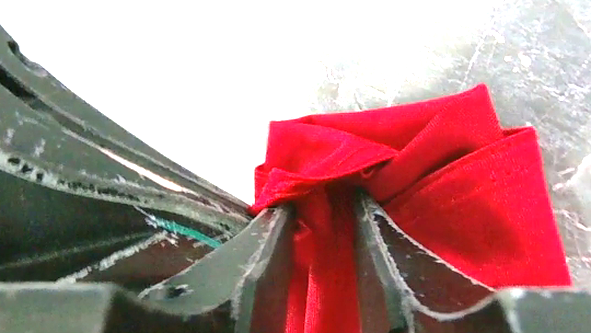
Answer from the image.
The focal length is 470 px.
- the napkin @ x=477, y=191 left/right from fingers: Right: 4 cm
